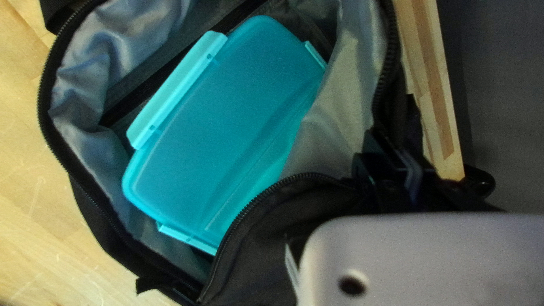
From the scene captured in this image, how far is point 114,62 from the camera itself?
241 mm

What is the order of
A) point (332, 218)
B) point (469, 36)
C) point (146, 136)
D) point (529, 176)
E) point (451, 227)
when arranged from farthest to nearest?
point (529, 176) → point (469, 36) → point (146, 136) → point (332, 218) → point (451, 227)

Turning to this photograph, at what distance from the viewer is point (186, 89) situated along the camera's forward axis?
219 millimetres

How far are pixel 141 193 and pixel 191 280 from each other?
10.0cm

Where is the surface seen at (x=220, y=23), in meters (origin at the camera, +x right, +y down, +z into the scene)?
(-0.042, -0.115, 0.274)

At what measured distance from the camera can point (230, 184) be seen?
25.2cm

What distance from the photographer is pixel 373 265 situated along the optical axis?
7.4 centimetres

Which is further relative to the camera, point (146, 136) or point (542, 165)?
point (542, 165)

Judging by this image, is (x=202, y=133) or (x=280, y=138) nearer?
(x=202, y=133)

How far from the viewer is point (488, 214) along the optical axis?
0.297 feet

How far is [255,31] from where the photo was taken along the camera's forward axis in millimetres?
232

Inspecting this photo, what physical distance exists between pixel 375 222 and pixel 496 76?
2.159ft

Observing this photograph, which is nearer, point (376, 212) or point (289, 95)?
point (376, 212)

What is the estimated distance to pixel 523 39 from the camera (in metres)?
0.508

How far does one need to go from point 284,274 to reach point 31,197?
0.288m

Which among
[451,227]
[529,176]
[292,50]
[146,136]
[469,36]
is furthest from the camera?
[529,176]

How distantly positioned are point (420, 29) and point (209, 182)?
0.370 metres

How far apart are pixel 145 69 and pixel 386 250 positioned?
0.247m

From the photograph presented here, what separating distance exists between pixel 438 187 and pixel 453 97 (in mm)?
648

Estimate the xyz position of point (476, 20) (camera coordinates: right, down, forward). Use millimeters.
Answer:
(384, -234, 543)

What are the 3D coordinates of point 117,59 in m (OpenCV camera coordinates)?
(-0.120, -0.072, 0.240)

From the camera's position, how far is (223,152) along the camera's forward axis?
0.802 feet

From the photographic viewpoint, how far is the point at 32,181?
0.273 metres
